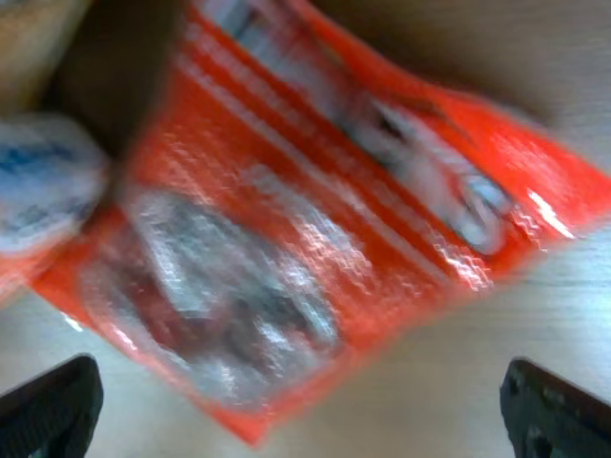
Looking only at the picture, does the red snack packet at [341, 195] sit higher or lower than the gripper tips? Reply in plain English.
In the picture, the red snack packet at [341, 195] appears higher than the gripper tips.
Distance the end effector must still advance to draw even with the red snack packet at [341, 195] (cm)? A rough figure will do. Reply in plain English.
Depth-wise, along the approach, the red snack packet at [341, 195] lies in front of the fingers by 2 cm.
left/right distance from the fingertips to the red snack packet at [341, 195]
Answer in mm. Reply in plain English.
Lining my fingers up with the red snack packet at [341, 195] takes a sideways move of 10 mm to the right.
